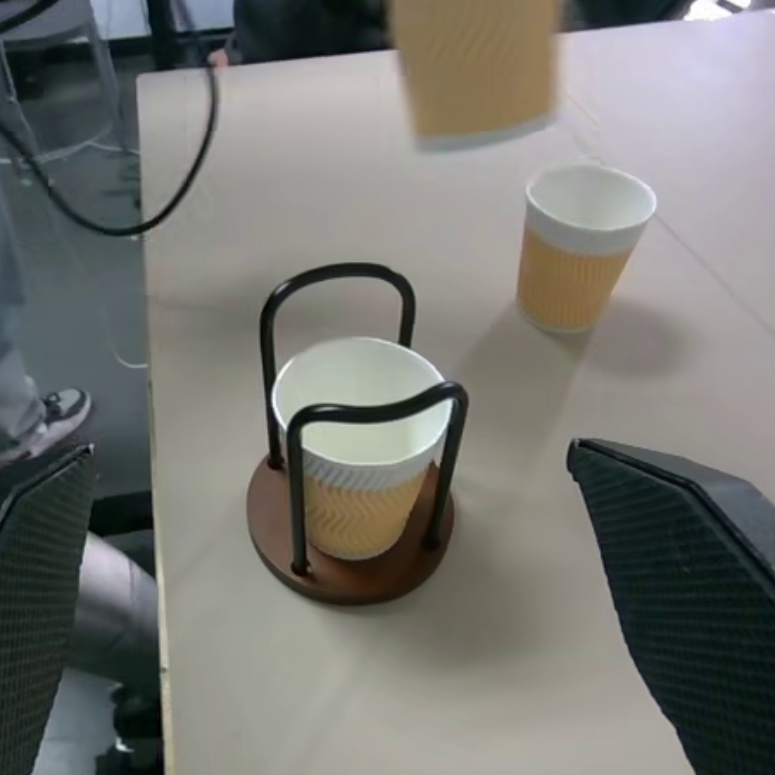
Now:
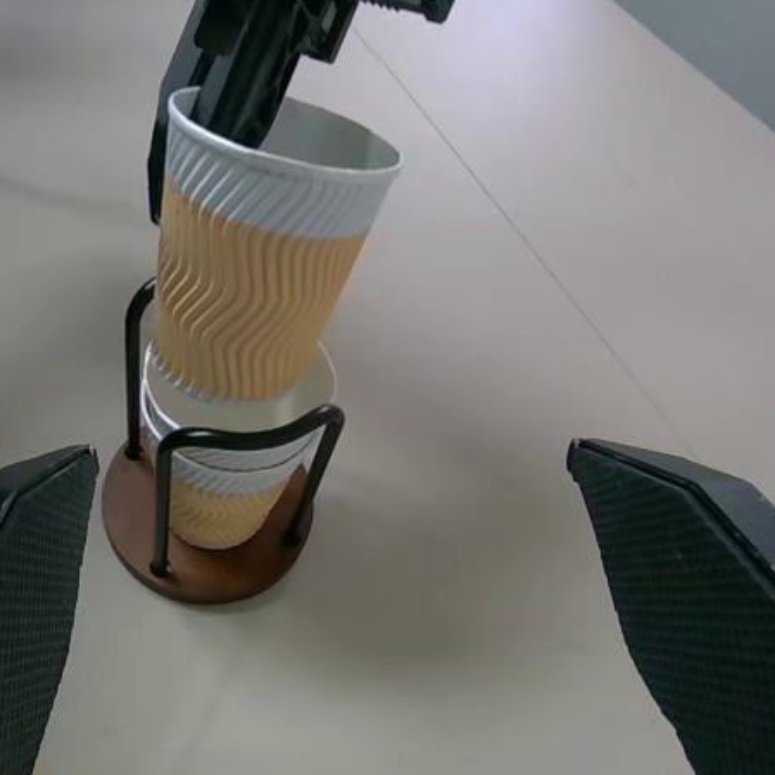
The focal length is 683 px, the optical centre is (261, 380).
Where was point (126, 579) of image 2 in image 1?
[268, 578]
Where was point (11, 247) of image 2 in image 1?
[184, 288]
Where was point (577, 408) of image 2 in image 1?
out of view
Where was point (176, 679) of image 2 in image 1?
[309, 676]
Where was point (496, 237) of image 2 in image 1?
[676, 264]
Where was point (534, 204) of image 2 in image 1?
[724, 230]
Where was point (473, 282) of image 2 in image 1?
[648, 308]
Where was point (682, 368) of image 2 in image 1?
out of view
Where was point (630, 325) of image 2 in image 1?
out of view
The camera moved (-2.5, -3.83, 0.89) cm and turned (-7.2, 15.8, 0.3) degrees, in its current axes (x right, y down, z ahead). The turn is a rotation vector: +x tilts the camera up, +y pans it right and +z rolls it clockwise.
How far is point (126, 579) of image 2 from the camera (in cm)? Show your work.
Match in image 1: (268, 578)
Lens distortion: small
Corrected for the turn = (268, 578) rotated by (7.2, -15.8, -0.3) degrees = (78, 493)
Disparity in y = 493 − 579 = -86 px
Pixels from centre = 493 − 380 = 113 px
Depth = (focal length × move down − pixels from centre × move ahead) ÷ disparity = (683 × (-3.83) − 113 × 0.89) ÷ (-86) = (-2615.89 − 100.57) ÷ (-86) = -2716.46 ÷ (-86) = 31.6 cm
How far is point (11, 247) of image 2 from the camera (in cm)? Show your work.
Match in image 1: (184, 288)
Lens distortion: small
Corrected for the turn = (184, 288) rotated by (7.2, -15.8, -0.3) degrees = (-24, 189)
Disparity in y = 189 − 247 = -58 px
Pixels from centre = 189 − 380 = -191 px
Depth = (focal length × move down − pixels from centre × move ahead) ÷ disparity = (683 × (-3.83) − (-191) × 0.89) ÷ (-58) = (-2615.89 − (-169.99)) ÷ (-58) = -2445.9 ÷ (-58) = 42.2 cm
